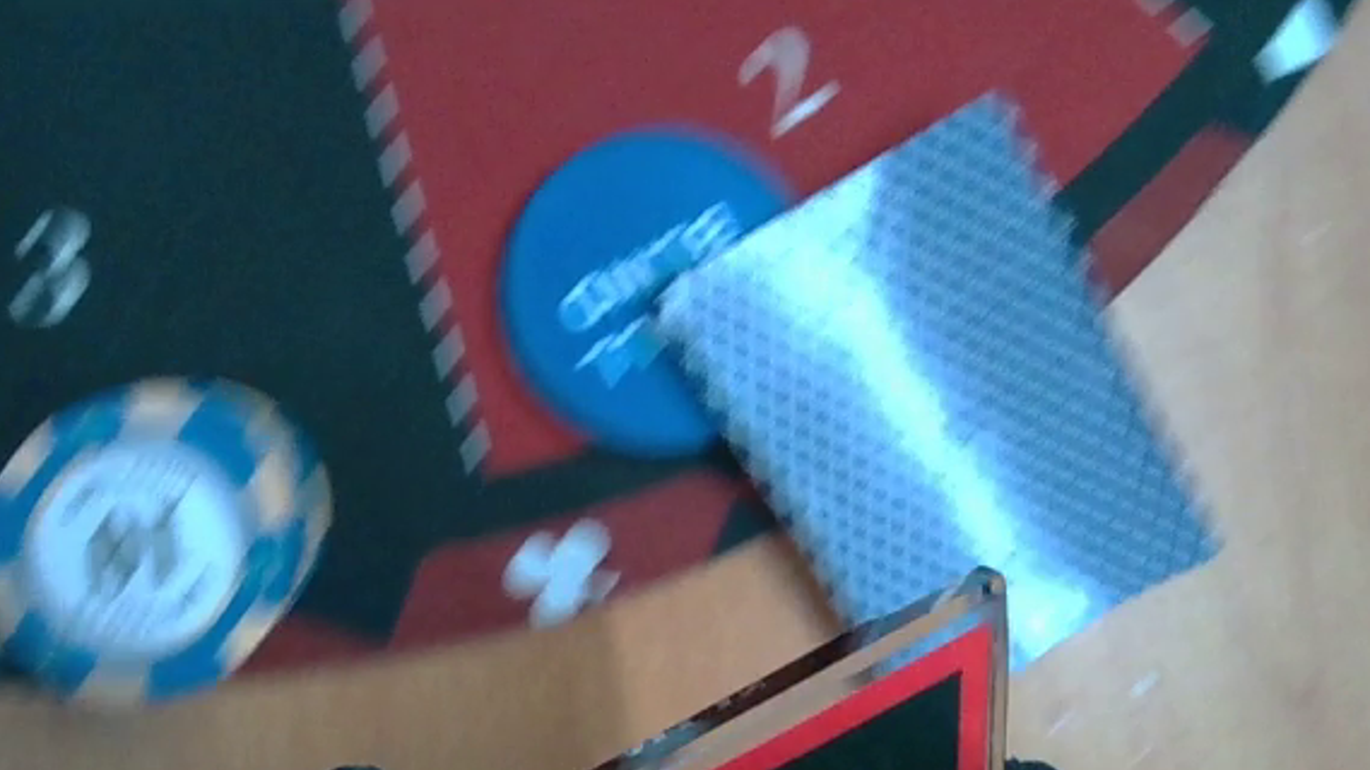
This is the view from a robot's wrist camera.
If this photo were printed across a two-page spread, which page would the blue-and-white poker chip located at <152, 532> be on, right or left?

left

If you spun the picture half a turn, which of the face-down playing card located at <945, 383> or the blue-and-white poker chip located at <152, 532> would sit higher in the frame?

the blue-and-white poker chip

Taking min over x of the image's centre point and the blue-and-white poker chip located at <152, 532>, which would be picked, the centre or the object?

the object

